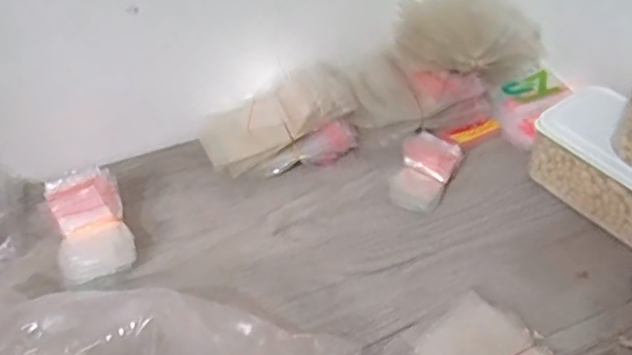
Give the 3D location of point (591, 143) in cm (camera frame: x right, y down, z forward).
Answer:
(31.2, -3.9, 65.5)

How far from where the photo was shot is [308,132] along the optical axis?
74.7cm

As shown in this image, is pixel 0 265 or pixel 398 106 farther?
pixel 398 106

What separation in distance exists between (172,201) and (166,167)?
0.212 ft

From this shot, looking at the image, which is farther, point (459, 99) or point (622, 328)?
point (459, 99)

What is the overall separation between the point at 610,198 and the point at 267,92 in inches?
18.02

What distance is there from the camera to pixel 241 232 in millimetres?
706

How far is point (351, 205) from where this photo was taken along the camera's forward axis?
28.54 inches

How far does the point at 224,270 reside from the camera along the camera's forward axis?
2.186 feet

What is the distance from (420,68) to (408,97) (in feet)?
0.161

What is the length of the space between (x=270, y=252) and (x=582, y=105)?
0.415 metres

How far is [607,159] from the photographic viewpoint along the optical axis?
640mm

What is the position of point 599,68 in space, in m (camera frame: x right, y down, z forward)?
(0.370, -0.142, 0.756)

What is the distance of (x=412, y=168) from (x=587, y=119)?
21.2 cm

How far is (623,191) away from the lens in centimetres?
63.1

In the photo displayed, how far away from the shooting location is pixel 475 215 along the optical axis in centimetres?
71.4

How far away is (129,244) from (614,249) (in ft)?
1.789

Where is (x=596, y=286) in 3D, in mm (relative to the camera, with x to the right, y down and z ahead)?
(305, 119, 630)

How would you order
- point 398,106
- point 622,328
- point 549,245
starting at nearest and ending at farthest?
point 622,328 → point 549,245 → point 398,106

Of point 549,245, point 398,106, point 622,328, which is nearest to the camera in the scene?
point 622,328

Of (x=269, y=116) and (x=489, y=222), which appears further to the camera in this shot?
(x=269, y=116)

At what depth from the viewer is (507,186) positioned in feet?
2.443

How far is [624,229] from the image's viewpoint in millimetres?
656
